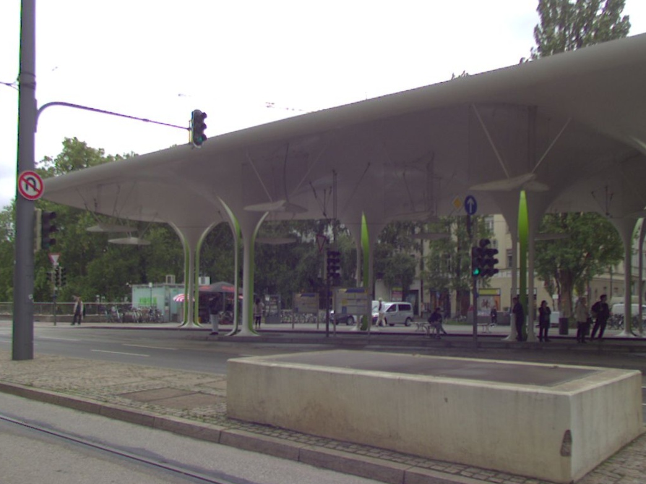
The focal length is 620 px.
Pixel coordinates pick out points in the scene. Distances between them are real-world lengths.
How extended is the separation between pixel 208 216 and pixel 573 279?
2978cm

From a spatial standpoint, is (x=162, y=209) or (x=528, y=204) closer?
(x=528, y=204)

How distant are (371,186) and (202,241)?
1194cm

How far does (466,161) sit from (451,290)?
109 feet

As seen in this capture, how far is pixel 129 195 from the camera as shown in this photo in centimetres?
3165

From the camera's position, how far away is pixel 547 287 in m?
49.4

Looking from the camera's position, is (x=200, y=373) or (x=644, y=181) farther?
(x=644, y=181)

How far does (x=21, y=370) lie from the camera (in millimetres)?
10965

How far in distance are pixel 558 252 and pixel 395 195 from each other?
2147 cm

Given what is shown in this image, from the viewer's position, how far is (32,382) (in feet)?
30.8

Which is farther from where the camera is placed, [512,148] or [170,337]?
[170,337]

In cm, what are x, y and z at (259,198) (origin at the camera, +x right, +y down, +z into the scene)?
(-259, -169, 2508)

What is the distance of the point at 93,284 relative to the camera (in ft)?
258

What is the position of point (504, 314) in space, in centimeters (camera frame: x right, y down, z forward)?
(1529, 600, 5254)

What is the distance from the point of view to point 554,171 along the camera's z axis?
22797mm

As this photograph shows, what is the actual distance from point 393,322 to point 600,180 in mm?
19896

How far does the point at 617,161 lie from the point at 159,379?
20.3 meters

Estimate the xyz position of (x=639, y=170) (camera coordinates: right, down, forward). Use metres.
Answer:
(13.67, -2.96, 27.55)

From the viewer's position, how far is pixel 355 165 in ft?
83.2

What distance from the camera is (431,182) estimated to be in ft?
89.6

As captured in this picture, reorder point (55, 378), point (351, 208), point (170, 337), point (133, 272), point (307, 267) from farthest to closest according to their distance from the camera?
point (133, 272) → point (307, 267) → point (351, 208) → point (170, 337) → point (55, 378)

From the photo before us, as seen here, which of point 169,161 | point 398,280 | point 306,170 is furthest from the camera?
point 398,280

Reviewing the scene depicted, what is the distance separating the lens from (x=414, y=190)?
98.5 feet
